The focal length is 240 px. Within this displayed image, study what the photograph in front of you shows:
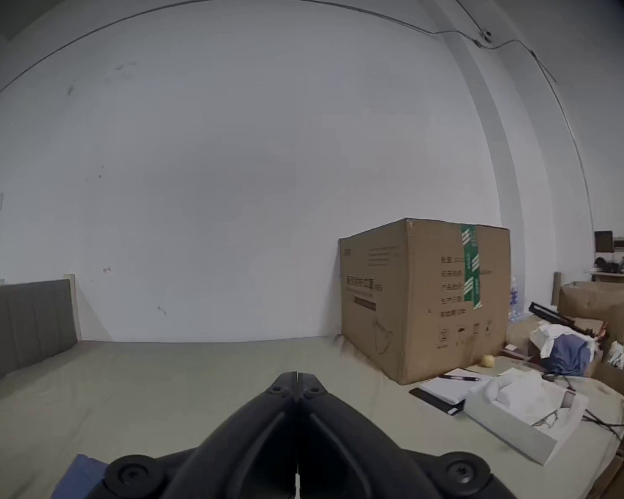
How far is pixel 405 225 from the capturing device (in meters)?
0.646

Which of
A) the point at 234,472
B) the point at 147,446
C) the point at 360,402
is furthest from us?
the point at 360,402

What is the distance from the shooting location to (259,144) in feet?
3.869

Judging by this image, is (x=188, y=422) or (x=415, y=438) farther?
(x=188, y=422)

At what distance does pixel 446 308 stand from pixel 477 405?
1.039 ft

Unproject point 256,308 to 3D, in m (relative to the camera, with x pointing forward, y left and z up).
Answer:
(1.115, 0.273, -0.287)

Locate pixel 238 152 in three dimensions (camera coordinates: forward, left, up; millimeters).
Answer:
(1151, 374, 517)

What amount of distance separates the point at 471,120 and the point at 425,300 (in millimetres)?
1976

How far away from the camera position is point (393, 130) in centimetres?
138.7

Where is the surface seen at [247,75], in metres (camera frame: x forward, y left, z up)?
(1.194, 0.370, 1.092)

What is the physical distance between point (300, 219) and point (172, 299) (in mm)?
757

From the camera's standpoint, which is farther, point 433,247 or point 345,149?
point 345,149

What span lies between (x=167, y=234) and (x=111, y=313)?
536 mm

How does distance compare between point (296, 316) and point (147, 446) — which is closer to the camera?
point (147, 446)

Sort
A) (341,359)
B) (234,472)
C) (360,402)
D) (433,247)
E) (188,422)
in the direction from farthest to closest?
(341,359) > (433,247) > (360,402) > (188,422) > (234,472)

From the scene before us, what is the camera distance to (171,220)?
104.7 cm

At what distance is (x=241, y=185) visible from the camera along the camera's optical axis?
114.3cm

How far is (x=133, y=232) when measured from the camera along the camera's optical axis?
993 millimetres

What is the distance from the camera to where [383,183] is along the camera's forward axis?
1.331 m

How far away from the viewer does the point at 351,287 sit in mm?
1077

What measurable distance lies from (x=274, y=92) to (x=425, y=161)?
104.1cm

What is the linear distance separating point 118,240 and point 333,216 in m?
1.147

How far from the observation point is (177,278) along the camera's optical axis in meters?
1.035
